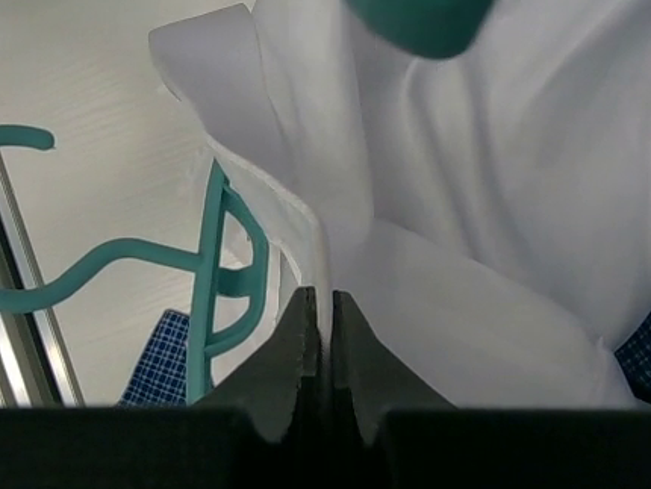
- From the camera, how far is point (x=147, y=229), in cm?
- That's 36.4 cm.
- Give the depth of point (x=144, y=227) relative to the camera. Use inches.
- That's 14.4 in.
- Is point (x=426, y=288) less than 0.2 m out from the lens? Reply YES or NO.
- NO
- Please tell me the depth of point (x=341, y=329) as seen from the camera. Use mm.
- About 113 mm.
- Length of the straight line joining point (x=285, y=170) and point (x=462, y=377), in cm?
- Approximately 10.9 cm.
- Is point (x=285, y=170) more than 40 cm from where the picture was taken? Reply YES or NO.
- NO
